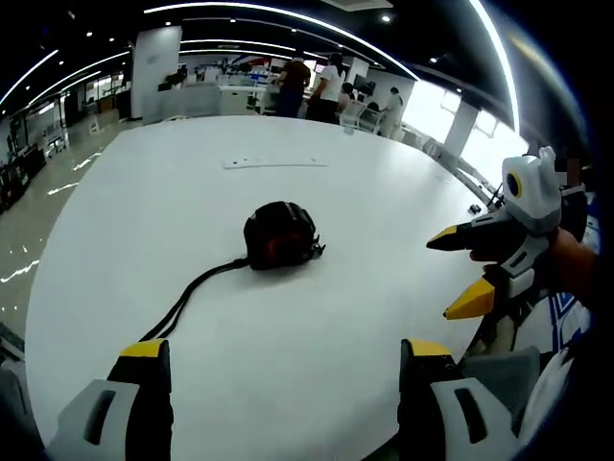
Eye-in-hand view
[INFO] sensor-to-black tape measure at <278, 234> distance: 22cm
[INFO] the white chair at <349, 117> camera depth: 290cm
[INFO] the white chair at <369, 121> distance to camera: 322cm
